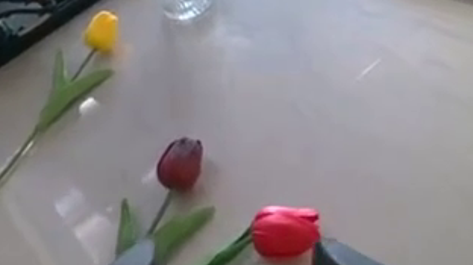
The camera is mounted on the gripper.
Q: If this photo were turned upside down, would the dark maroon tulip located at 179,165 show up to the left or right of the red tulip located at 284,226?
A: Right
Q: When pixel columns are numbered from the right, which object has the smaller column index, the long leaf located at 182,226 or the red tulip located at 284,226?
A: The red tulip
